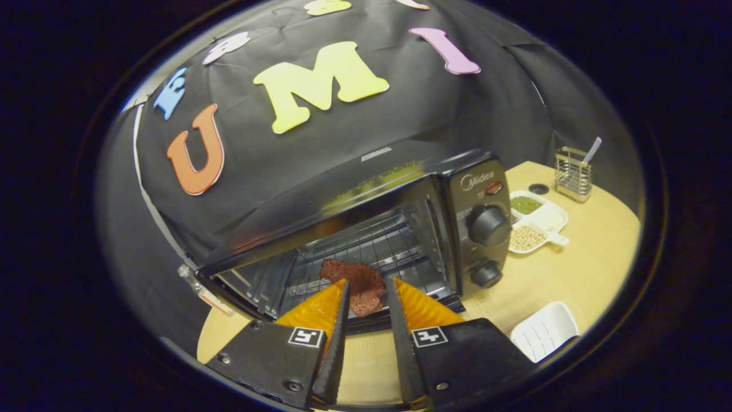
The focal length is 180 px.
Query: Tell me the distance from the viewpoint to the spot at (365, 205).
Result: 12 cm
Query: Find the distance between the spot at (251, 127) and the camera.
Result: 42 cm
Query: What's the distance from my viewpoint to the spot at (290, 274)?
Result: 30 cm
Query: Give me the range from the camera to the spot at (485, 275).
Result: 15 cm
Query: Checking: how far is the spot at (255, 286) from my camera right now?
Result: 20 cm
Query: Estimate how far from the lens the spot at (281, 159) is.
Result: 48 cm
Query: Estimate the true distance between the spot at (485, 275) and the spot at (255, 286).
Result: 29 cm
